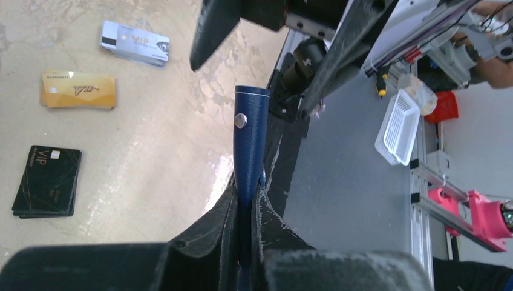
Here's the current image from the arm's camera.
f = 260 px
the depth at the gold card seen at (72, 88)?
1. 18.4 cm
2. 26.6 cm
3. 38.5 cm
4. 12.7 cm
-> 3.
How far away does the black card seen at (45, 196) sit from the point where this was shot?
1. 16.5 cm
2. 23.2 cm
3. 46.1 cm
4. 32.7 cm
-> 4.
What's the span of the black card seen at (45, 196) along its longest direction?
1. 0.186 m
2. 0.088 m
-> 2.
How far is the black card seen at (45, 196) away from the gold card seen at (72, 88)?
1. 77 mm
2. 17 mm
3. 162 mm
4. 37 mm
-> 3.
